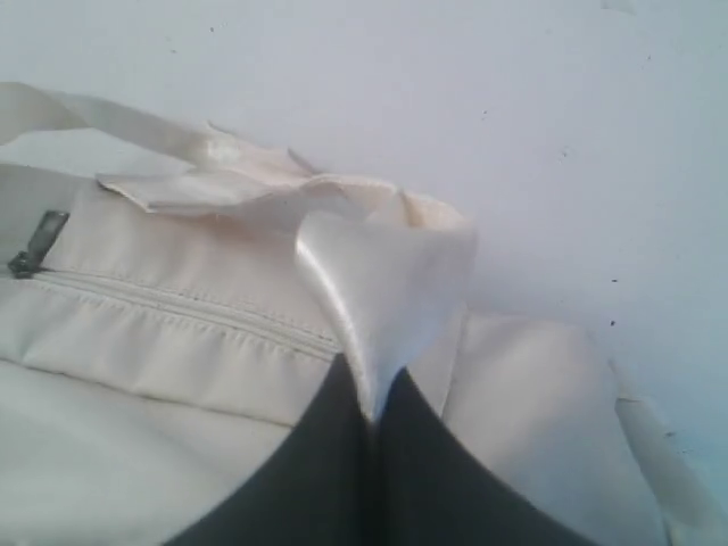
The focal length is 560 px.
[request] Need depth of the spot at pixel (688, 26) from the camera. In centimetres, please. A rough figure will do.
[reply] 31 centimetres
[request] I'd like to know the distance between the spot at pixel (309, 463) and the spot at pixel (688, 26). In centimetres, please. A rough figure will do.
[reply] 33 centimetres
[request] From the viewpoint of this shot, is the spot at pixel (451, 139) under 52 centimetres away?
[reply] yes
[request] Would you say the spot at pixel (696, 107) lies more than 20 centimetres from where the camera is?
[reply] yes
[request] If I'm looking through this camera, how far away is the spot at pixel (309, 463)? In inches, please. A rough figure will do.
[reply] 3 inches
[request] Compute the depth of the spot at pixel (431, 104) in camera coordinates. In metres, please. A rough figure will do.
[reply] 0.31 metres
